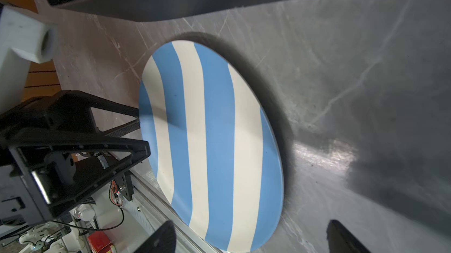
which way to nudge the arm for the striped plate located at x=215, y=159, left or right
A) left B) right
Answer: A
fingertips to the striped plate, forward component along the tool axis only?
A) 8.3 cm B) 17.1 cm
Answer: A
